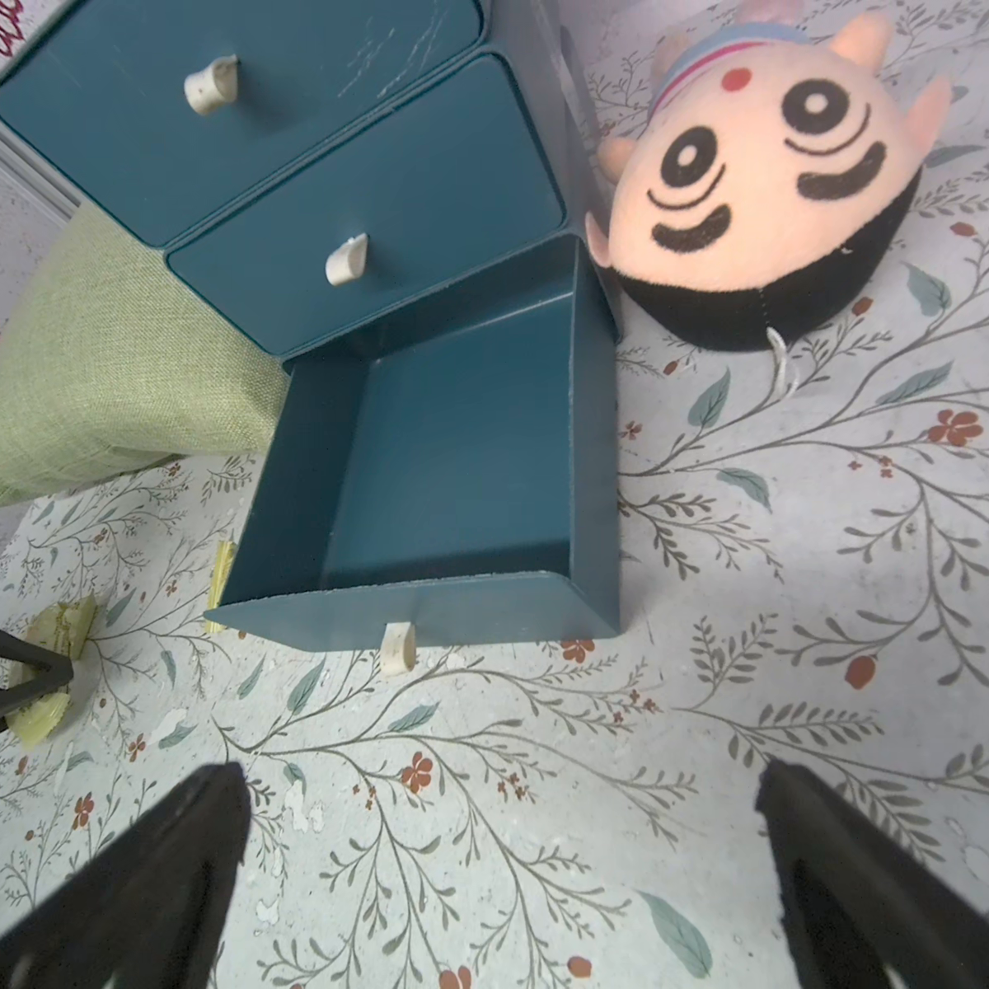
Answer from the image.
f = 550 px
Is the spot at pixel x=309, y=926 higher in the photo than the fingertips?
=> no
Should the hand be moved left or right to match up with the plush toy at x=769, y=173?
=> right
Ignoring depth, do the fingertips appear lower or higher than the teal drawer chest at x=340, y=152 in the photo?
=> lower
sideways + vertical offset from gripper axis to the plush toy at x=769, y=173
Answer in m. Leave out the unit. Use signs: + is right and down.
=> 0.094, -0.093
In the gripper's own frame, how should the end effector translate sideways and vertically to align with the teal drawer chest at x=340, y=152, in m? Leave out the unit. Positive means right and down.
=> -0.067, -0.100
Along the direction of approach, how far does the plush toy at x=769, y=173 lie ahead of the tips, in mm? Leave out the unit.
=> 163
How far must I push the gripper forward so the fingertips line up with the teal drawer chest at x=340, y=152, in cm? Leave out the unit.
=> 19.0
